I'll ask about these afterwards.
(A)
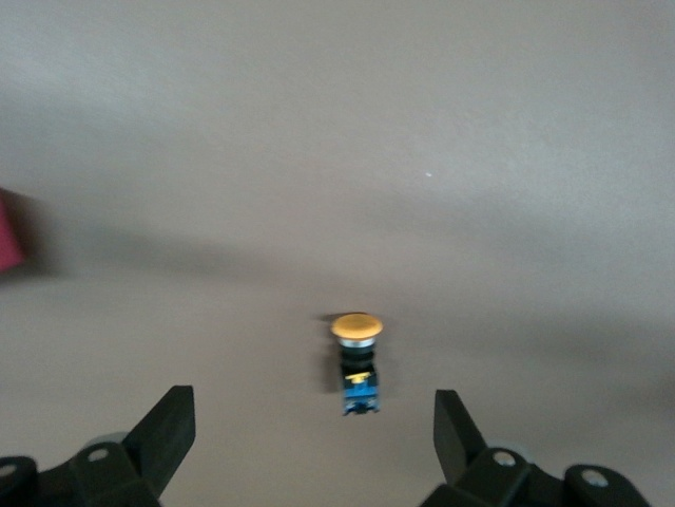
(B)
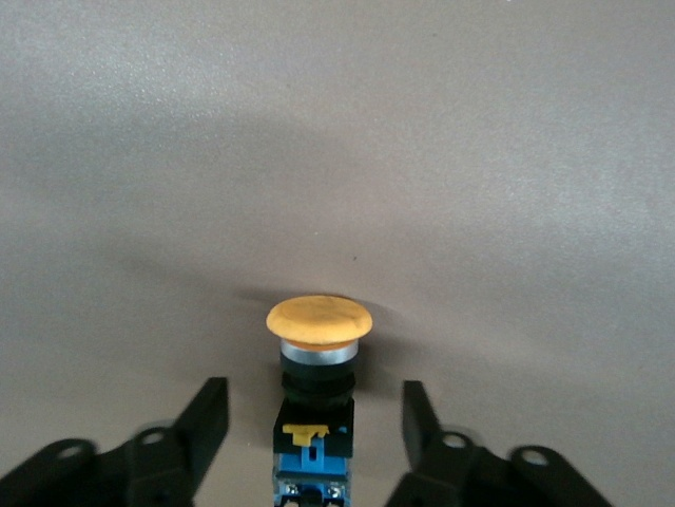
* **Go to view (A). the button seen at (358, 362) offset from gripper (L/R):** right 2.4cm
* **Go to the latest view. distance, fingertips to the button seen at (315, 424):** 2.3cm
